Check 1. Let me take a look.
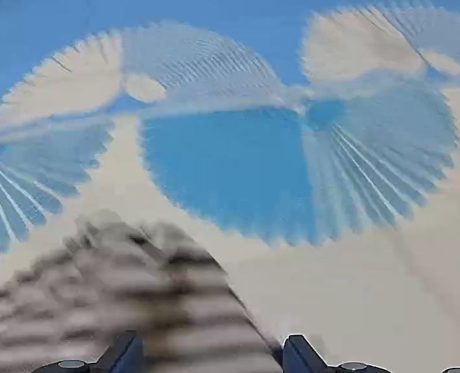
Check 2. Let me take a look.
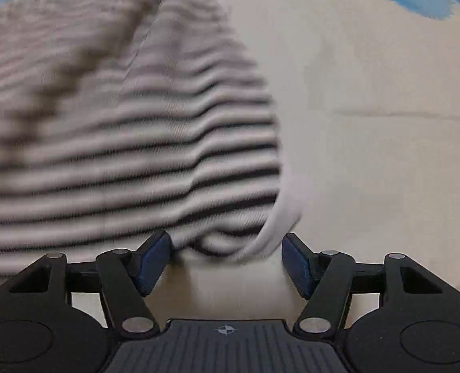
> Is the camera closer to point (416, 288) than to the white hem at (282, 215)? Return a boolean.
True
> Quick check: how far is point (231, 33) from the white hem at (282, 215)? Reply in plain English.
Estimated: 172 mm.
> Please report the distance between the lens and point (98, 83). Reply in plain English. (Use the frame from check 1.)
I'd say 442 mm.
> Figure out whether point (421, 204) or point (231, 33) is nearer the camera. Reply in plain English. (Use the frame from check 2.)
Point (421, 204) is closer to the camera.
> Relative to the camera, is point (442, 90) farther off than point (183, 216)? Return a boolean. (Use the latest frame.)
True
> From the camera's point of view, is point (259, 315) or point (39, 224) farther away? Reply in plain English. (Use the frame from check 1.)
Probably point (39, 224).
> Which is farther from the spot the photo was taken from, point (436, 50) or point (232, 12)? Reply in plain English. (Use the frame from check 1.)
Point (232, 12), by depth.
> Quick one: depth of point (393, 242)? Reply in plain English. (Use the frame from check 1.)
Maybe 290 mm.
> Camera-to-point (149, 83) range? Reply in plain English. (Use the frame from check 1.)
Approximately 431 mm.
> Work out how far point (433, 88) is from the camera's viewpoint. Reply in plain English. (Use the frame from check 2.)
273 mm.
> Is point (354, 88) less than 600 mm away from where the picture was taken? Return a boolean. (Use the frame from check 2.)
True
